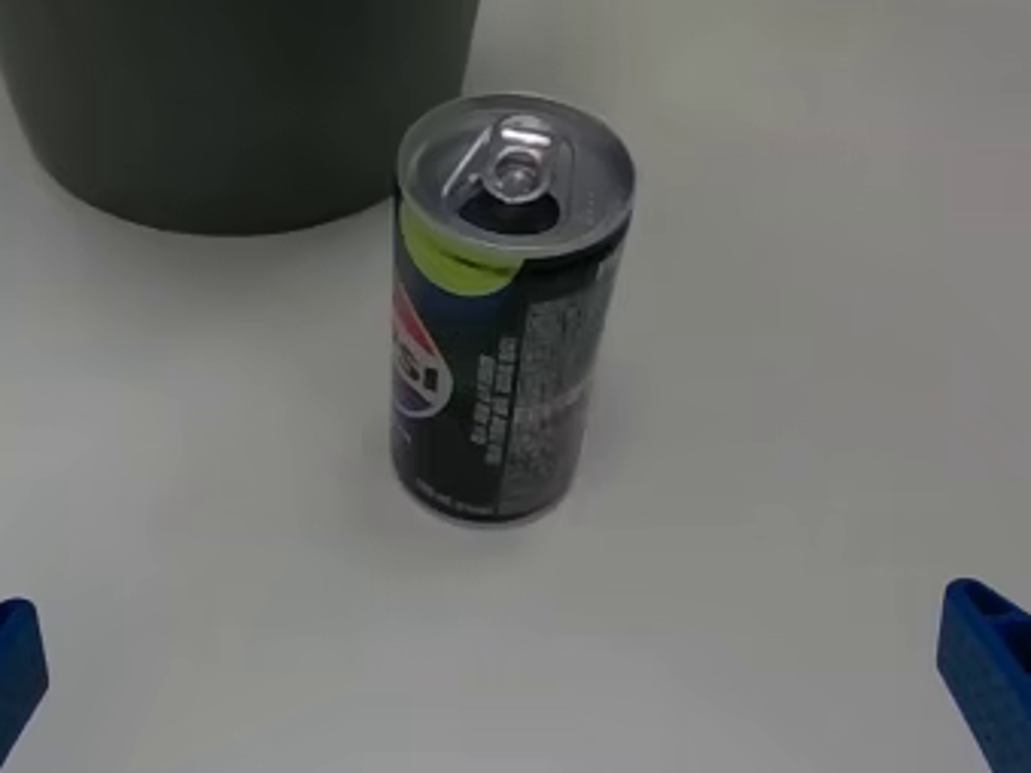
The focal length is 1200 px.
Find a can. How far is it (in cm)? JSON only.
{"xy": [509, 244], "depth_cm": 24.4}
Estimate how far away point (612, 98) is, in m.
0.44
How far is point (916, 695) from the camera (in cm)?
29.3
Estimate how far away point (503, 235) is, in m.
0.25
